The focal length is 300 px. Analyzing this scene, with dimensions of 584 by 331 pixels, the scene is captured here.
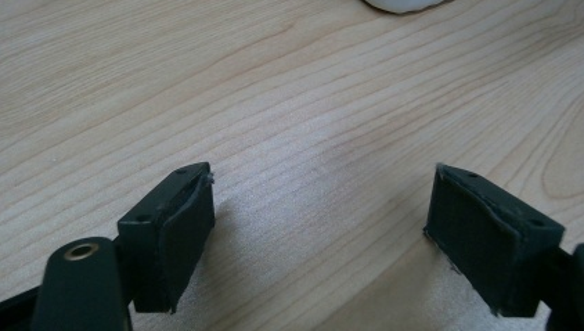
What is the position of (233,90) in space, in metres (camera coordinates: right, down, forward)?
(-0.026, -0.033, 0.133)

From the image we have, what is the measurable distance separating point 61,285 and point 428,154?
0.118 m

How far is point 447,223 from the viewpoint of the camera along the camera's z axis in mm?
84

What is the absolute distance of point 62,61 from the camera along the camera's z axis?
14.1 cm

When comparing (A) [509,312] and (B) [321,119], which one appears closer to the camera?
(A) [509,312]

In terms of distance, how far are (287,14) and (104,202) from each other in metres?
0.124

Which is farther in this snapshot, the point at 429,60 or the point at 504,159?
the point at 429,60

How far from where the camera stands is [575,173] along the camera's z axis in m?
0.115

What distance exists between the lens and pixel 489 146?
12.1 centimetres

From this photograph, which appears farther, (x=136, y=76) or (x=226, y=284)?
(x=136, y=76)

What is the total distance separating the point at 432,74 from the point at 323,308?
0.371ft

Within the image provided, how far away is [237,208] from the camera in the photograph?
108 millimetres

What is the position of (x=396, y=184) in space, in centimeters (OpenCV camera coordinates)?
(3.9, 0.7, 11.3)

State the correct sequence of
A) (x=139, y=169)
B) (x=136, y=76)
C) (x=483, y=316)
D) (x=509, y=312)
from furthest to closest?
(x=136, y=76), (x=139, y=169), (x=483, y=316), (x=509, y=312)

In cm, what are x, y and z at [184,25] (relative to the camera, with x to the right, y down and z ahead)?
(-5.5, -7.2, 15.3)

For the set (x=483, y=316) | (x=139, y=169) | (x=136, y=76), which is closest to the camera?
(x=483, y=316)

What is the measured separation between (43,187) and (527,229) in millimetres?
149

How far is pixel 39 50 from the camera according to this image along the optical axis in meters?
0.144

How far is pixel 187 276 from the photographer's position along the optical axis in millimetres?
71

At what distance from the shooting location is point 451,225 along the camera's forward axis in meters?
0.083

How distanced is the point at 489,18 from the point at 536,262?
0.148 m

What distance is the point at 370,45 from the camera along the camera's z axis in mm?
148

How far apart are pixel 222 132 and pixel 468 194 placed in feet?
0.294
